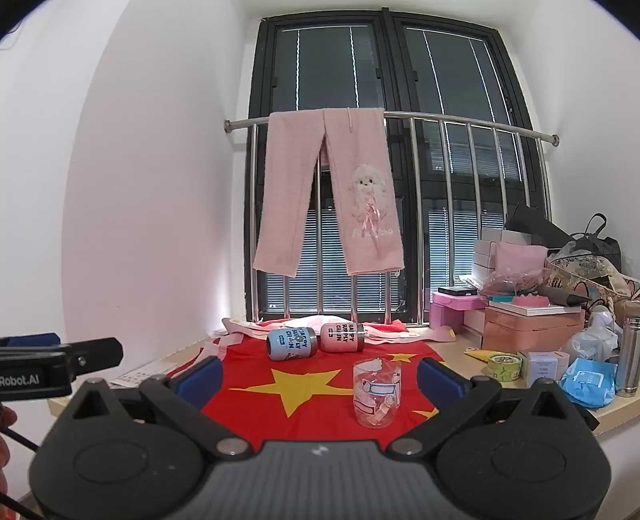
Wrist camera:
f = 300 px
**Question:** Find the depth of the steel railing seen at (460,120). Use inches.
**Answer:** 41.1 inches.

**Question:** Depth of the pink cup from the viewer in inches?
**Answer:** 30.9 inches.

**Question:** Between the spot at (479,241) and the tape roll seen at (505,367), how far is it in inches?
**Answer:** 25.7 inches.

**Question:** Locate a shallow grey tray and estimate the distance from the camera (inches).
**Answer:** I don't see any shallow grey tray in this image.

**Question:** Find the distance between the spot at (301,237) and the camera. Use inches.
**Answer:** 41.7 inches.

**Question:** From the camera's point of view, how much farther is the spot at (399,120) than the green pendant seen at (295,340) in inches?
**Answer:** I can't find the green pendant in this picture.

